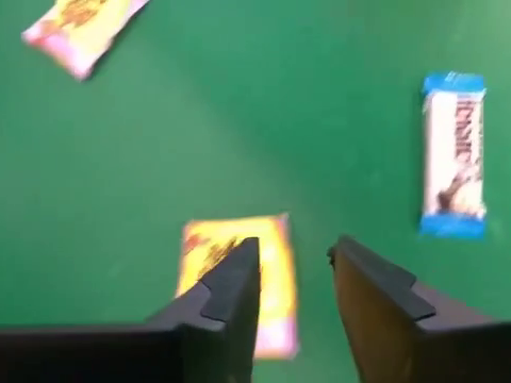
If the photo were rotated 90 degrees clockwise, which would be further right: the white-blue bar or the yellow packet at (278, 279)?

the white-blue bar

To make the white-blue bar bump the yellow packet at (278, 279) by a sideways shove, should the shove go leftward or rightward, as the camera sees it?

leftward

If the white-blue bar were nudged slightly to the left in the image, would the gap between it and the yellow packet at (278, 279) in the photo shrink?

yes

